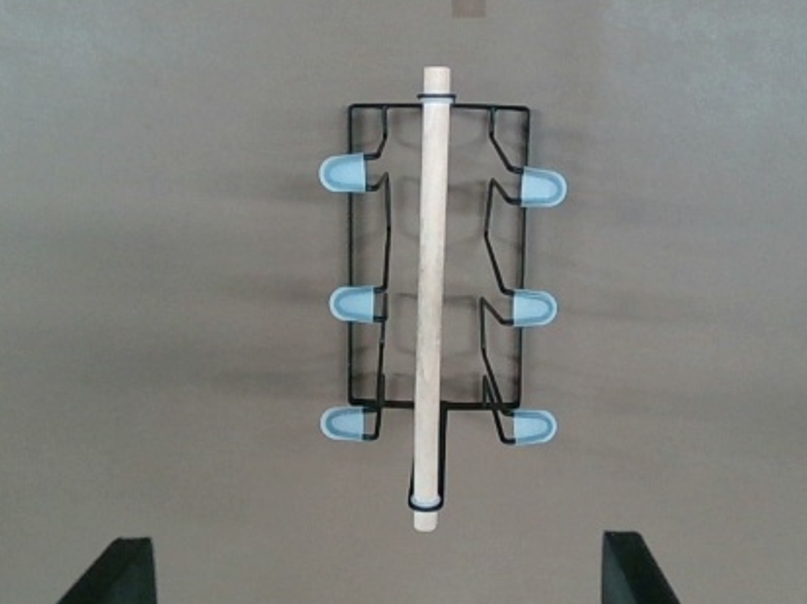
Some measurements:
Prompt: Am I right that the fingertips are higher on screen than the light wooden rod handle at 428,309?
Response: No.

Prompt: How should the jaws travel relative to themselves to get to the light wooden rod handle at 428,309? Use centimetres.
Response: Right: 0.9cm, up: 1.5cm, forward: 24.8cm.

